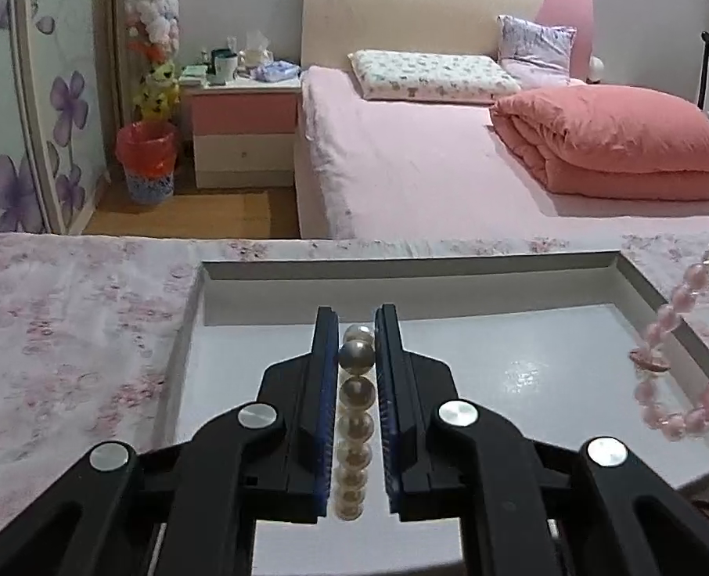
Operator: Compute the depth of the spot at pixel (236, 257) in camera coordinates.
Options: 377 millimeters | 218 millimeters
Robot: 377 millimeters
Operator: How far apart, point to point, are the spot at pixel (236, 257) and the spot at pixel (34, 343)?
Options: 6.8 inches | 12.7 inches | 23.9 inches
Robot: 6.8 inches
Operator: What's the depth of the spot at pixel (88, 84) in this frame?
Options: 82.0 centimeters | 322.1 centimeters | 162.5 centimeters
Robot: 162.5 centimeters
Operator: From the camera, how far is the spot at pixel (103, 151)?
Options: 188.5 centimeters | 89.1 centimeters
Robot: 188.5 centimeters
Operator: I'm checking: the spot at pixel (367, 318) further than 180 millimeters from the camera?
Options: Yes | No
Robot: Yes
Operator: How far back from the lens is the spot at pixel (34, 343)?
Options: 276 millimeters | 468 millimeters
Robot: 276 millimeters
